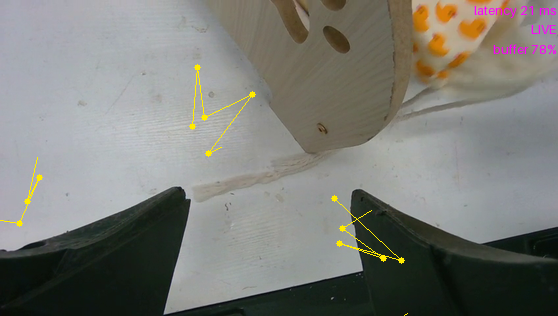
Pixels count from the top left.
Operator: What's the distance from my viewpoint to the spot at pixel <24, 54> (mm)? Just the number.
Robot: 294
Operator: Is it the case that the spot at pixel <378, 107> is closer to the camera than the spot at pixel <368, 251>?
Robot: No
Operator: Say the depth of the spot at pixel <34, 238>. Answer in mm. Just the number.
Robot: 293
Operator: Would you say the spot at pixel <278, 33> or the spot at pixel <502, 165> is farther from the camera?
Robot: spot at pixel <502, 165>
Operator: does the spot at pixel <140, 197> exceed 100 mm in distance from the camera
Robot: Yes
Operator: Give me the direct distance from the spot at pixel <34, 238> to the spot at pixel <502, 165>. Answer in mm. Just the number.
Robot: 587
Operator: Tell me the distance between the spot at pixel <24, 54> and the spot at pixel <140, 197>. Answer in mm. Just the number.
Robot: 190
